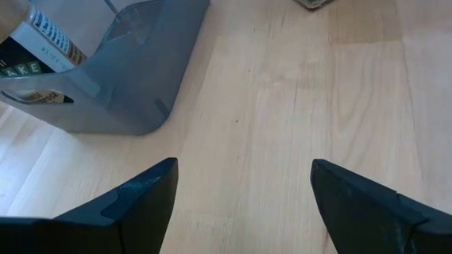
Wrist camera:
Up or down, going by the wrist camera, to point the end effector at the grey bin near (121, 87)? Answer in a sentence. It's up.
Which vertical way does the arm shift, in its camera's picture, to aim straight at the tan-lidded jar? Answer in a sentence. Shift up, then it points at the tan-lidded jar.
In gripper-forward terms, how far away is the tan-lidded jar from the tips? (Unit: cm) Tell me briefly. Something like 6.6 centimeters.
